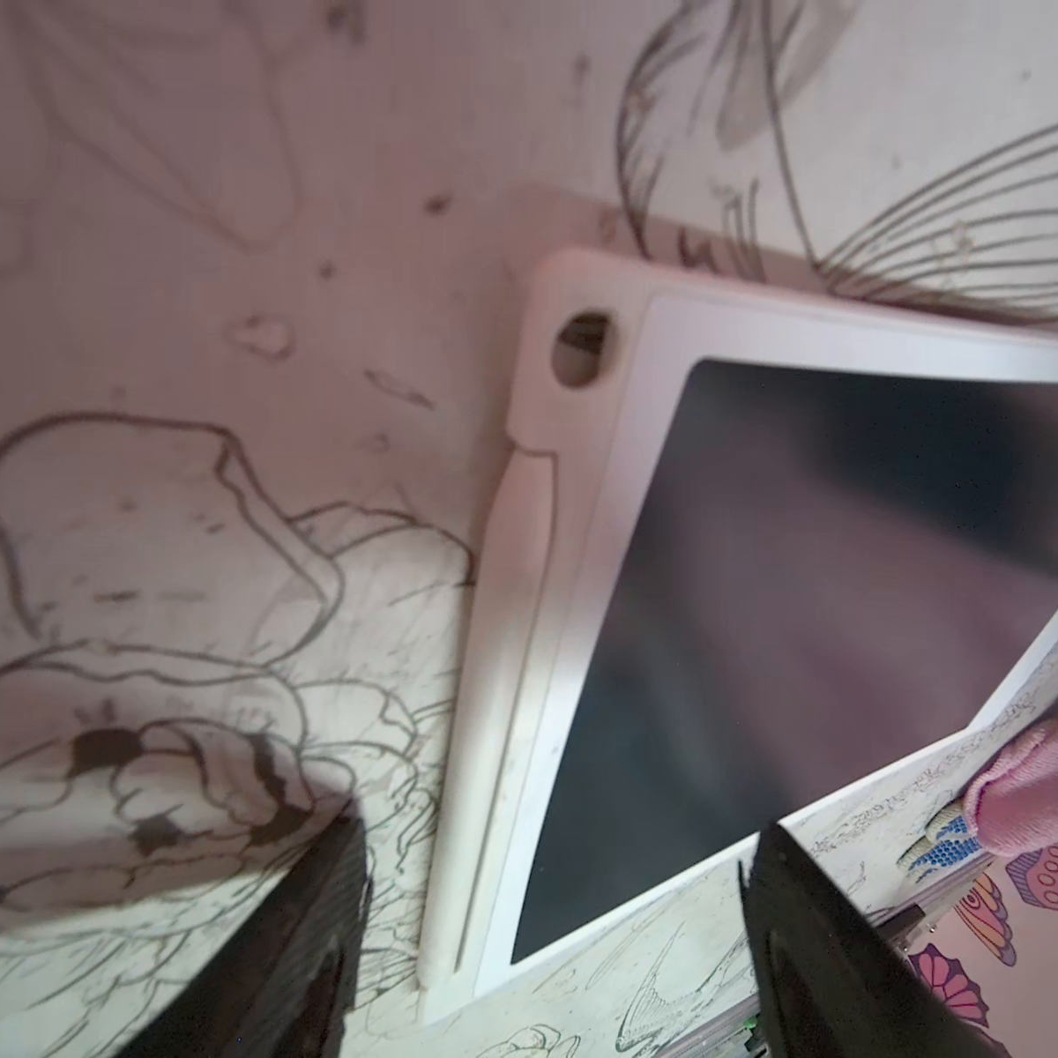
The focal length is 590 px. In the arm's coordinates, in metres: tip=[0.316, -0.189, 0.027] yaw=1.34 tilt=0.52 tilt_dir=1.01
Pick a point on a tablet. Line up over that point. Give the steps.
Tablet: at (795, 597)
Spot straight below the gripper: (524, 780)
Offset right in the picture ≈ 0.060 m
Offset up in the picture ≈ 0.015 m
Picture right, in the arm's axes = (cos(yaw), sin(yaw)) = (cos(1.34), sin(1.34)) = (0.229, 0.973)
Picture up, in the arm's axes = (-sin(yaw), cos(yaw)) = (-0.973, 0.229)
Move = offset right · picture right + offset up · picture up = 0.060 · (0.229, 0.973) + 0.015 · (-0.973, 0.229) = (-0.001, 0.062) m
Goal = tip + move = (0.316, -0.189) + (-0.001, 0.062) = (0.315, -0.127) m
Distance to move = √((-0.001)² + 0.062²) = 0.062 m
Lined up to begin with (within 0.02 m)? 0.062 ≥ 0.02, so no
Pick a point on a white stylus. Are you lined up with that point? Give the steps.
White stylus: at (502, 687)
Spot straight below the gripper: (524, 780)
Offset right in the picture ≈ -0.003 m
Offset up in the picture ≈ 0.025 m
Picture right, in the arm's axes = (cos(yaw), sin(yaw)) = (cos(1.34), sin(1.34)) = (0.229, 0.973)
Picture up, in the arm's axes = (-sin(yaw), cos(yaw)) = (-0.973, 0.229)
Move = offset right · picture right + offset up · picture up = -0.003 · (0.229, 0.973) + 0.025 · (-0.973, 0.229) = (-0.025, 0.003) m
Goal = tip + move = (0.316, -0.189) + (-0.025, 0.003) = (0.291, -0.186) m
Distance to move = √((-0.025)² + 0.003²) = 0.025 m
Lined up (within 0.02 m)? 0.025 ≥ 0.02, so no
